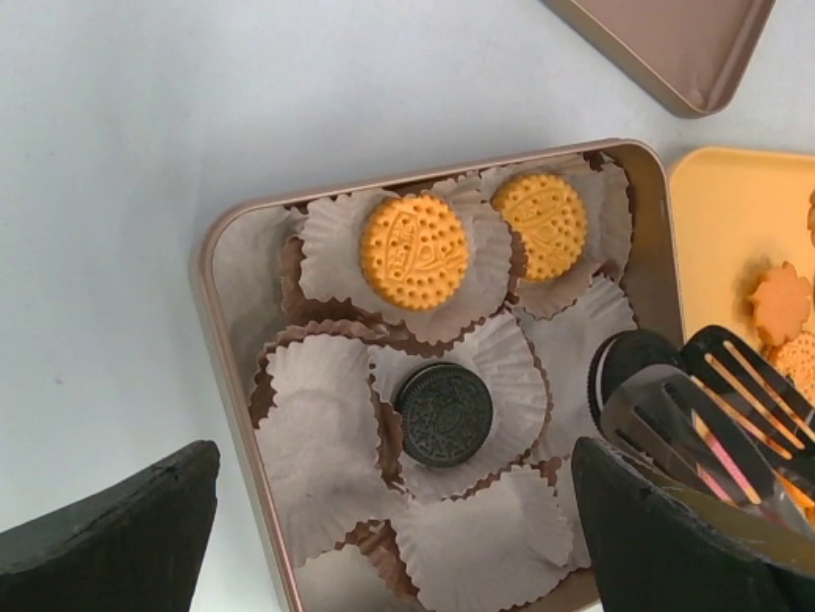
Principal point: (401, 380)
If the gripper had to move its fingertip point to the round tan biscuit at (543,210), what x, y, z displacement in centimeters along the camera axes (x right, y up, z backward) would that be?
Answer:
(6.5, 9.3, -12.0)
